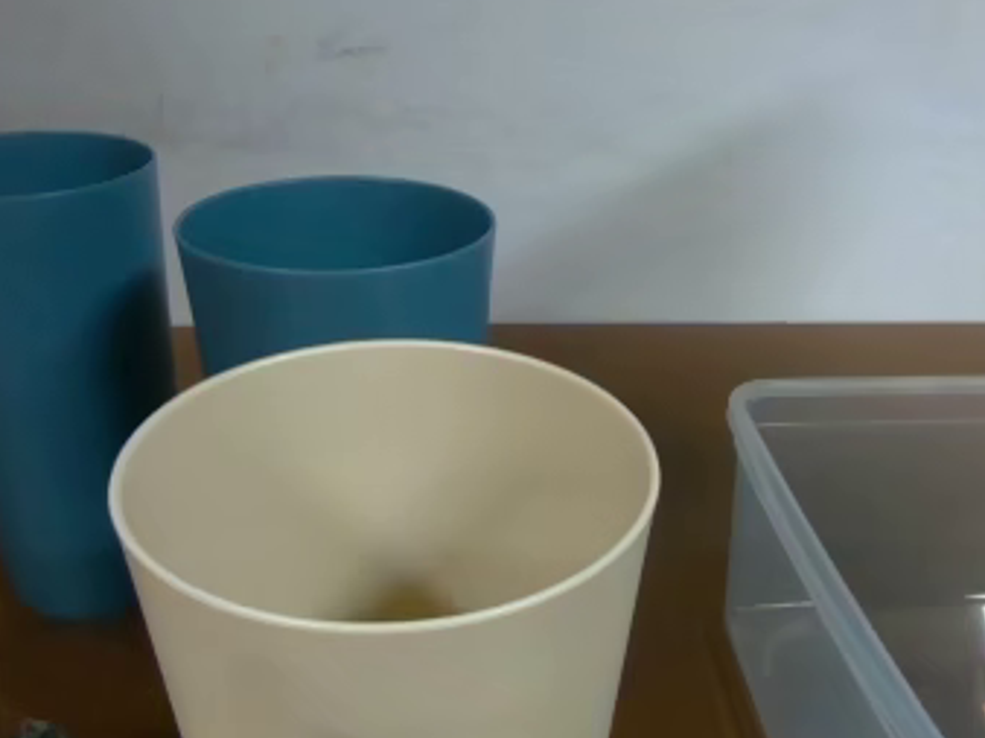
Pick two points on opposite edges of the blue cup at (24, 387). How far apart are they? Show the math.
True size ~ 18.0 cm
Opposite edges: (2, 134), (44, 613)
Size in pixels = sqrt((44 - 2)**2 + (613 - 134)**2) = 481 px
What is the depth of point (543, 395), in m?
0.191
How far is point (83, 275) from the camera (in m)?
0.299
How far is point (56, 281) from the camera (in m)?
0.295
